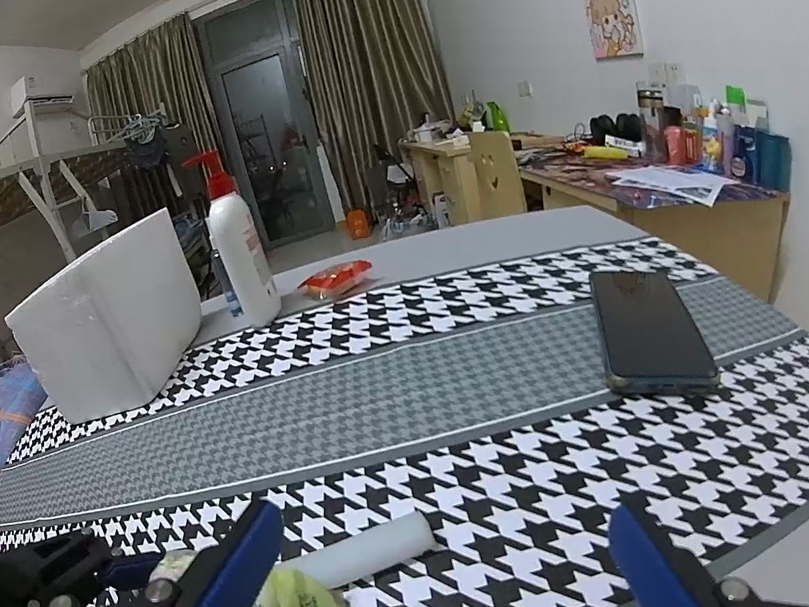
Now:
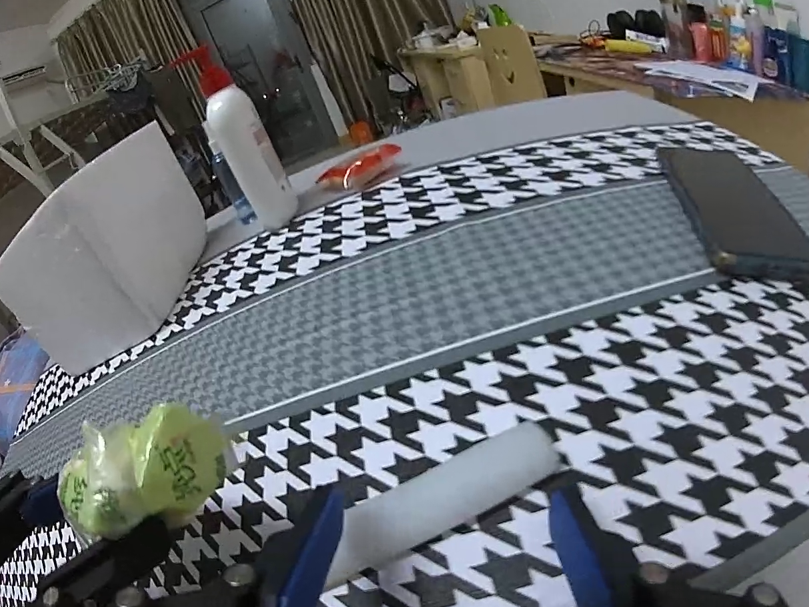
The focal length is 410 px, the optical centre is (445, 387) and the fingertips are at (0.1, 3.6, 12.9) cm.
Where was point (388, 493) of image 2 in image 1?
[312, 554]
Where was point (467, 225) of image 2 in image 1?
[411, 347]
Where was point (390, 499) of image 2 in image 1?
[313, 557]
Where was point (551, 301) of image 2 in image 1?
[460, 419]
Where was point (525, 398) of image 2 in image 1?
[424, 495]
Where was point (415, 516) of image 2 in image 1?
[328, 571]
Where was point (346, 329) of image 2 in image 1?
[303, 429]
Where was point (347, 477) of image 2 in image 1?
[288, 541]
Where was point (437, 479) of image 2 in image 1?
[346, 547]
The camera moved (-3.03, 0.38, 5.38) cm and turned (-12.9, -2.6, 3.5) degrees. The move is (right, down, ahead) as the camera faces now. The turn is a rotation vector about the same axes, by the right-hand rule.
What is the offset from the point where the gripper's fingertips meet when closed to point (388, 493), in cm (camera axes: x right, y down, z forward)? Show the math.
Same point in image 1: (312, 554)
Lens distortion: too large to triangulate
Depth ≈ 13.5 cm
Right of the camera = (x − centre x) × depth / focal length = (388 − 445) × 13.5 / 410 = -1.9 cm
Down from the camera = (y − centre y) × depth / focal length = (493 − 387) × 13.5 / 410 = 3.5 cm
From the fingertips = (right, down, depth) − fingertips = (-1.9, 3.5, 13.5) − (0.1, 3.6, 12.9) = (-2.0, -0.1, 0.6) cm
Between the fingers? maybe
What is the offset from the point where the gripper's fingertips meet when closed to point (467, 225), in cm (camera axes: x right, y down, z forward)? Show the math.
Same point in image 1: (411, 347)
Lens distortion: small
With the camera's turn undone = (411, 347) rotated by (12.9, 2.6, -3.5) degrees = (423, 252)
Shift in x = 423 − 467 = -44 px
Pixels from centre = 423 − 445 = -22 px
Depth = (focal length × move right − pixels from centre × move ahead) / shift = (410 × (-3.03) − (-22) × 5.38) / (-44) = (-1242.3 − (-118.36)) / (-44) = -1123.94 / (-44) = 25.5 cm
Right of the camera ≈ 1.5 cm
Down from the camera ≈ -10.7 cm
From the fingertips = (right, down, depth) − fingertips = (1.5, -10.7, 25.5) − (0.1, 3.6, 12.9) = (1.4, -14.3, 12.6) cm
Between the fingers? no
